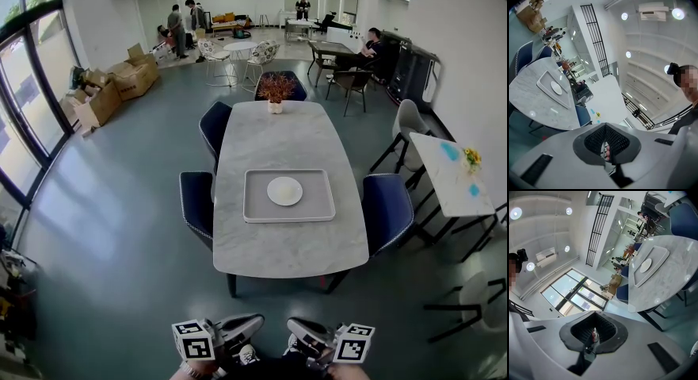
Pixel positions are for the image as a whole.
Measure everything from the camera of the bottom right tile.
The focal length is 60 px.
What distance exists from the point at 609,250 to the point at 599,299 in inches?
205.25

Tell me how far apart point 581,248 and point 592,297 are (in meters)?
4.31

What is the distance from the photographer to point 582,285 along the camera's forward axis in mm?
4147

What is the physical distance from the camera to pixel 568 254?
169.46 inches

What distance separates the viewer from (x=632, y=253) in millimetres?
912

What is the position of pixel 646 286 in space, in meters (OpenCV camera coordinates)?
(0.319, 0.006, 0.367)

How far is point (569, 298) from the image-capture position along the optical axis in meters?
3.17

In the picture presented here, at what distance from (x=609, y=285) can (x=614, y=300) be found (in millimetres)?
1124

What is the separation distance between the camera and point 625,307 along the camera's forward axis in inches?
125.46

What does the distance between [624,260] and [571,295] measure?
3.97 metres

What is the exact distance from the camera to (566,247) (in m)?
3.10

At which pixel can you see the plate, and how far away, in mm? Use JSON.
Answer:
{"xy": [645, 264], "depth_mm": 471}

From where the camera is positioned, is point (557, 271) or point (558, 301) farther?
point (557, 271)

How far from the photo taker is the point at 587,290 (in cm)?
405.7

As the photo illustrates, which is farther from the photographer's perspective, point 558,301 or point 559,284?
point 559,284

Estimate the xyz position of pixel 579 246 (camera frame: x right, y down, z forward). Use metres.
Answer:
(-2.050, -3.512, 4.013)

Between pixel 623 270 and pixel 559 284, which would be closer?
pixel 623 270

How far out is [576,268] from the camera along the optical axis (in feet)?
14.61
